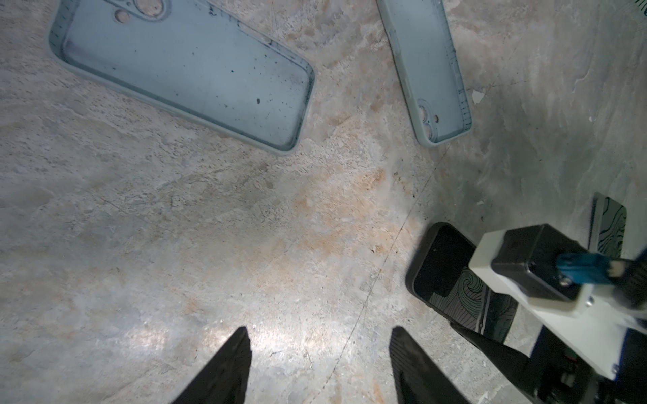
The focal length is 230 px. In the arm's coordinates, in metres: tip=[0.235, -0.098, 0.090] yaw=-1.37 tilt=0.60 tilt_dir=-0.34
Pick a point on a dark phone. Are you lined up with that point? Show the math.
Dark phone: pixel (441, 281)
Spot straight below the gripper: (278, 283)
Offset right in the image ≈ 0.156 m
Offset up in the image ≈ -0.010 m
Image right, in the arm's axes = (cos(yaw), sin(yaw)) = (cos(-1.37), sin(-1.37)) = (0.199, -0.980)
Image up, in the arm's axes = (-sin(yaw), cos(yaw)) = (0.980, 0.199)
Move = offset right × image right + offset up × image up = 0.156 × (0.199, -0.980) + (-0.010) × (0.980, 0.199) = (0.021, -0.155) m
Target = tip + move = (0.235, -0.098) + (0.021, -0.155) = (0.256, -0.253) m
Distance to move = √(0.021² + (-0.155)²) = 0.156 m
Lined up (within 0.02 m)? 0.156 ≥ 0.02, so no
